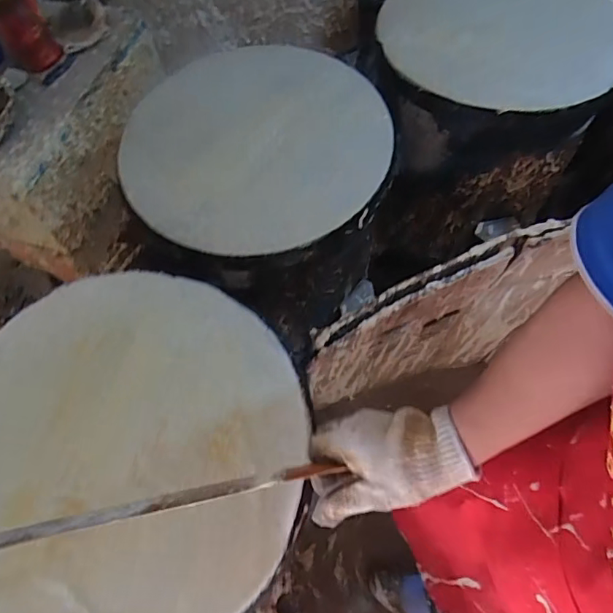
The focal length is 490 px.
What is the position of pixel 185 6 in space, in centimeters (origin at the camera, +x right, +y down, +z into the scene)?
(-30.4, -75.4, 117.1)

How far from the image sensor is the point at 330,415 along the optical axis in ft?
4.544

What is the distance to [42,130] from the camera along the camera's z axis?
730 millimetres

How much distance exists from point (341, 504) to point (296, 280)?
36.4 centimetres

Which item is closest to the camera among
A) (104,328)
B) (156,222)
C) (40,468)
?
(40,468)

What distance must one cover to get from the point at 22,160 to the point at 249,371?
0.485 meters

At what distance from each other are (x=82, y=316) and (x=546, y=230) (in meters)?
0.629

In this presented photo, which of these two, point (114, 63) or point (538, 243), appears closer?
point (538, 243)

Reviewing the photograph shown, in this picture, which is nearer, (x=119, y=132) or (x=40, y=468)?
(x=40, y=468)

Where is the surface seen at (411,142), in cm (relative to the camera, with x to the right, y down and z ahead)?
(17.6, -27.6, 81.4)

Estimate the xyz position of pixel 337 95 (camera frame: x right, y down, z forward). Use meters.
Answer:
(0.047, -0.320, 0.723)

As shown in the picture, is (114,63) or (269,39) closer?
(114,63)

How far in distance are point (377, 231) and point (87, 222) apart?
2.011ft

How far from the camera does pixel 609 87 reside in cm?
70.4

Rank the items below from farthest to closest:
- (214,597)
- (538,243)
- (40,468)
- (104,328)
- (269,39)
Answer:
(269,39)
(538,243)
(104,328)
(40,468)
(214,597)

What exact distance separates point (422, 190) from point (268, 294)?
0.383 m

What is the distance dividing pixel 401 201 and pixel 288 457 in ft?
2.089

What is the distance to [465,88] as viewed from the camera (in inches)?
28.52

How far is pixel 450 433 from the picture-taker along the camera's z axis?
0.413 m

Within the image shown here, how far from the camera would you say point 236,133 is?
0.678 meters

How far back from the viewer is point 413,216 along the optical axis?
988 millimetres

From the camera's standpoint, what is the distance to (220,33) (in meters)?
1.249

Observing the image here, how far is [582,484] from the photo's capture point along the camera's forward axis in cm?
38.3
